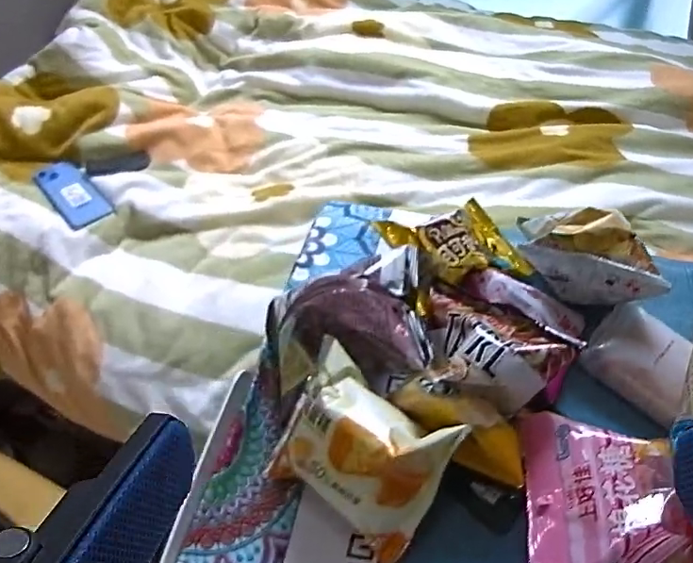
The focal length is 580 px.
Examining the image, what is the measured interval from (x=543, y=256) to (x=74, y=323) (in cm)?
64.0

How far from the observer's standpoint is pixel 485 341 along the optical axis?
346 millimetres

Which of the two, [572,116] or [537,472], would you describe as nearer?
[537,472]

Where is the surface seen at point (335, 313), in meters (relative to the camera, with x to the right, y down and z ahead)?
(-0.008, 0.021, 0.384)

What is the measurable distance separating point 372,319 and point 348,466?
3.98 inches

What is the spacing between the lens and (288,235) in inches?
32.88

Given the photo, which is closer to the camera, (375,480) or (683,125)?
(375,480)

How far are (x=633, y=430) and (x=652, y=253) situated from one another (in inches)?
16.93

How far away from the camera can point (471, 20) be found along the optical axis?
1177mm

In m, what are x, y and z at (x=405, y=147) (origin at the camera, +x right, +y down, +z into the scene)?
(0.096, -0.222, 0.941)

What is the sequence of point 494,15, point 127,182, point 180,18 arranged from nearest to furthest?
point 127,182, point 180,18, point 494,15

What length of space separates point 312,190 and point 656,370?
618 mm

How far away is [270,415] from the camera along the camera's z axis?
42.0 centimetres

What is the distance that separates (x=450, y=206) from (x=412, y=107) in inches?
11.29

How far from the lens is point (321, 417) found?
1.101ft

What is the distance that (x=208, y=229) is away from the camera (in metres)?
0.856

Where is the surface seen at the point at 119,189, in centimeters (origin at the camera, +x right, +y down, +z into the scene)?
(-37.4, -14.5, 88.9)

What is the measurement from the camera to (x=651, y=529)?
269 mm

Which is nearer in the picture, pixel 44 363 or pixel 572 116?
pixel 44 363

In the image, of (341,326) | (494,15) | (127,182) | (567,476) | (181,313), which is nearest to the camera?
(567,476)

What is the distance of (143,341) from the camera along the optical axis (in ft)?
2.444

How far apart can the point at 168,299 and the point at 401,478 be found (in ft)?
1.785

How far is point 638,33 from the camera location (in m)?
1.230
